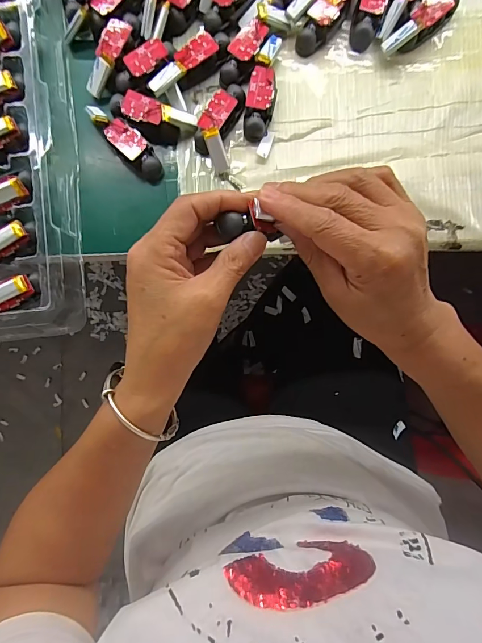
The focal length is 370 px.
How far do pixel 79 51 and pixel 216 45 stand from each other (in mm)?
134

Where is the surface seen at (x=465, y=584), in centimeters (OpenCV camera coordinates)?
(13.5, 15.8, 21.4)

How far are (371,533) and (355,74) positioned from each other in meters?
0.39

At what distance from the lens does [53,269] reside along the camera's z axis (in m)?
0.31

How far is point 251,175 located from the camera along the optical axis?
0.34 m

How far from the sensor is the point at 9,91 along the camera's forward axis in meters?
0.33

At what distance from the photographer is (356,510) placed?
0.981ft

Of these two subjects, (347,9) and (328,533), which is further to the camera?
(347,9)

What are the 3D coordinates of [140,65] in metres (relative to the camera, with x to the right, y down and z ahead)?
(-0.086, -0.218, 0.338)

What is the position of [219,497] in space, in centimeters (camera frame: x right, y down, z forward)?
(-2.1, 16.6, 33.9)

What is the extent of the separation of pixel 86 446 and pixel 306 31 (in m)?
0.39

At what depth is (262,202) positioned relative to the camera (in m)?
0.24

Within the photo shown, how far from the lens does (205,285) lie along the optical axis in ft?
0.74

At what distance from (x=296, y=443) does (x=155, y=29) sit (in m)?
0.40

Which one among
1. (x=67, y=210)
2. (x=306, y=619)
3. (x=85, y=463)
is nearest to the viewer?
(x=306, y=619)

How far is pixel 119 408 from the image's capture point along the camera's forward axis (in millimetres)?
236

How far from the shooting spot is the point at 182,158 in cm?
34.8

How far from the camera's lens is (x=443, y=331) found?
0.851ft

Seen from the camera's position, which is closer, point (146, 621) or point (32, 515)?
point (146, 621)

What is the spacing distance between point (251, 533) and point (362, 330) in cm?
17.7

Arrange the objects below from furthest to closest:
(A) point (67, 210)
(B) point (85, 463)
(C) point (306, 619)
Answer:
(A) point (67, 210)
(B) point (85, 463)
(C) point (306, 619)

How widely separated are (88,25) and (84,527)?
421mm
